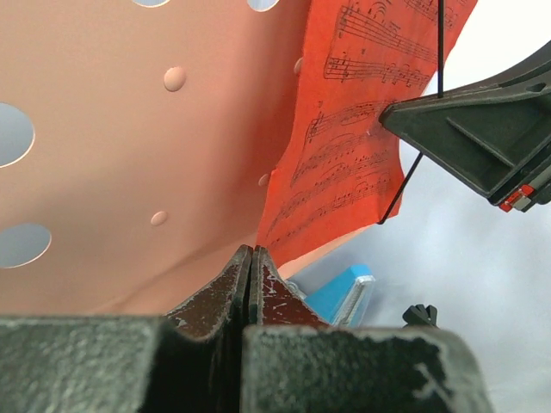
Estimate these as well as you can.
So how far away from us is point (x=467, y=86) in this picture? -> 234 mm
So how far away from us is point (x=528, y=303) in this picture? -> 607 mm
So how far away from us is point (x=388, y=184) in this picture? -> 286 mm
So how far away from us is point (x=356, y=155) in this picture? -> 230 mm
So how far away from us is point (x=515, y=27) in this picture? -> 493 mm
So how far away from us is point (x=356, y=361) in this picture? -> 32 mm
